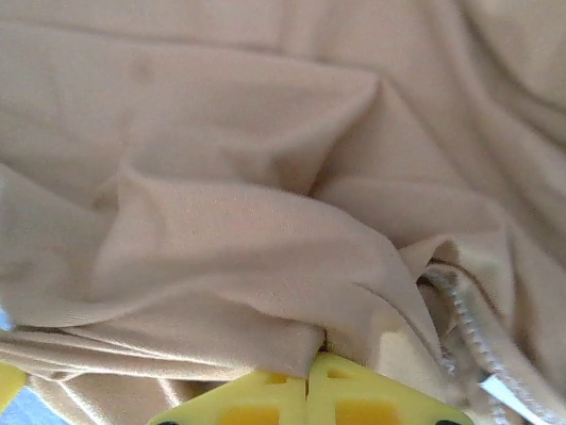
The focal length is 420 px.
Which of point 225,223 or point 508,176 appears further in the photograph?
point 508,176

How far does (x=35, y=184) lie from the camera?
18.5 cm

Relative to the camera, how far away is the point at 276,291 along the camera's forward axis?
9.1 cm

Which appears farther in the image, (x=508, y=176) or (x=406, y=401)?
(x=508, y=176)

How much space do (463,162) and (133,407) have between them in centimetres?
12.6

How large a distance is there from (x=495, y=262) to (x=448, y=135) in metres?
0.046

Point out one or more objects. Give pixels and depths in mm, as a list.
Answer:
- t-shirt (281, 176): 137 mm
- small white label (519, 408): 118 mm

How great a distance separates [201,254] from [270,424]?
0.048 meters

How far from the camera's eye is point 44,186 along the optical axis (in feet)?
0.613

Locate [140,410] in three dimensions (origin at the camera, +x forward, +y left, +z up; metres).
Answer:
(0.119, 0.041, -0.057)

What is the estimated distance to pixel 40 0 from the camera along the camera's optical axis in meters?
0.199

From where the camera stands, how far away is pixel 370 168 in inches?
5.52

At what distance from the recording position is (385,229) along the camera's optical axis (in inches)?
5.15

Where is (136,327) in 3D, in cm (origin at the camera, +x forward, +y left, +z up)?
(10.1, 3.5, -2.8)

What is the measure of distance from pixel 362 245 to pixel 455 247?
0.116 ft

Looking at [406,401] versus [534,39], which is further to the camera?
[534,39]

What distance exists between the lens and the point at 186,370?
96 mm

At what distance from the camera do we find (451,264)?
0.382 feet
